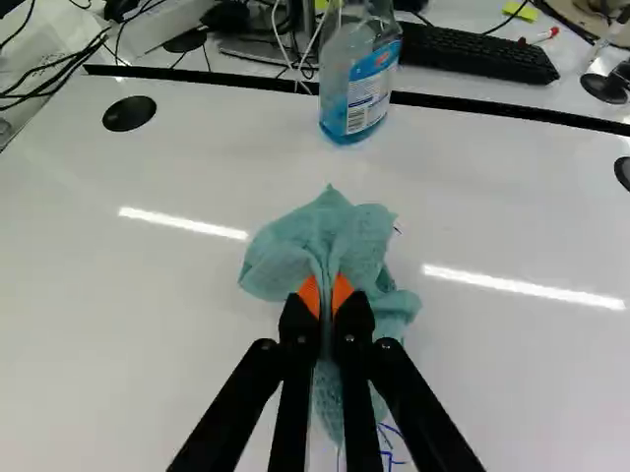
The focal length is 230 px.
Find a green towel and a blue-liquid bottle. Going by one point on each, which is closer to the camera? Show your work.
Green towel: pixel (345, 231), depth ≈ 15.6 cm
Blue-liquid bottle: pixel (359, 83), depth ≈ 28.2 cm
Comparison: 15.6 < 28.2
Closer to the camera: green towel
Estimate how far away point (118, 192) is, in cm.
32.6
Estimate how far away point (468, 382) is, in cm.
23.0
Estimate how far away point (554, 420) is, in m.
0.21
